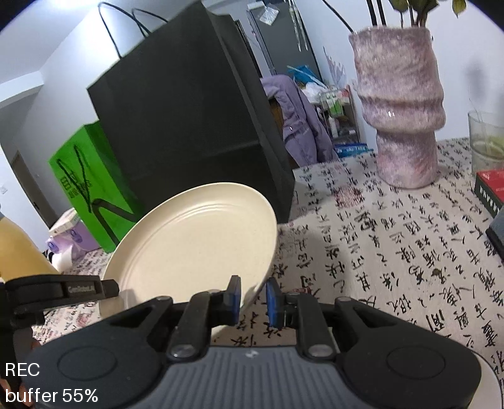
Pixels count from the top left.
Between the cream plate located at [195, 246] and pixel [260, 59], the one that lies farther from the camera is pixel [260, 59].
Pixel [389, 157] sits 30.6 centimetres from the camera.
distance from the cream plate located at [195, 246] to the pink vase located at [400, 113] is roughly 30.1 centimetres
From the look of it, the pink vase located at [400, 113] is 23.5 centimetres from the camera.
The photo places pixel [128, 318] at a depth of 7.1 centimetres.
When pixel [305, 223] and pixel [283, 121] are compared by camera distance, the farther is pixel [283, 121].
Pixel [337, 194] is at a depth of 35.6 centimetres.
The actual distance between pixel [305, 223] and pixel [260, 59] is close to 453.2 centimetres.
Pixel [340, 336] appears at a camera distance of 7.4 centimetres.
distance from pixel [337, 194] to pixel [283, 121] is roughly 65.0 centimetres
